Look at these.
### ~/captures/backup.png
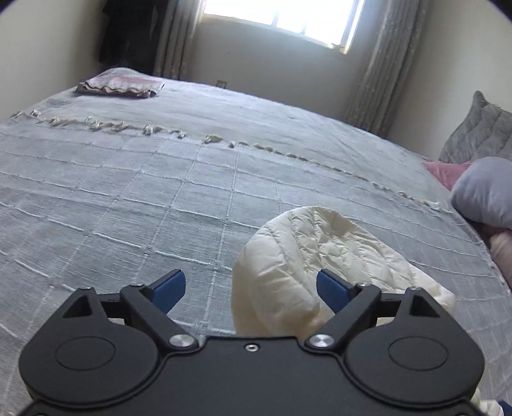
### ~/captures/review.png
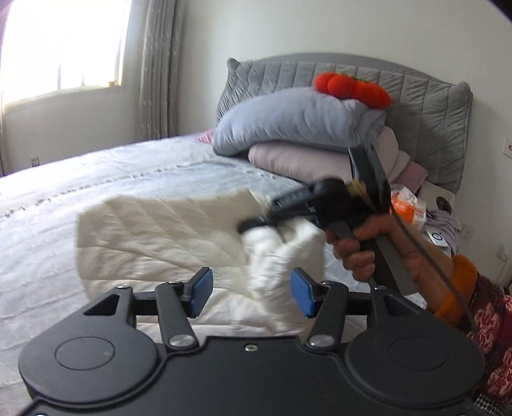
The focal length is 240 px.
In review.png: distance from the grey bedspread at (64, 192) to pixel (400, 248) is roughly 0.954m
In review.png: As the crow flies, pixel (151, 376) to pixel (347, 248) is 0.221m.
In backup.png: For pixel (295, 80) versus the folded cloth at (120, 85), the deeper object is pixel (295, 80).
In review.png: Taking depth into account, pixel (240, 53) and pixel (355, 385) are 2.106m apart.
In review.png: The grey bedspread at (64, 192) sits 0.658m from the camera.
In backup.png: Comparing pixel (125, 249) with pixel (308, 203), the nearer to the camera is pixel (125, 249).
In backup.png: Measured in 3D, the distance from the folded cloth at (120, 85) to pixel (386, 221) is 0.903m.
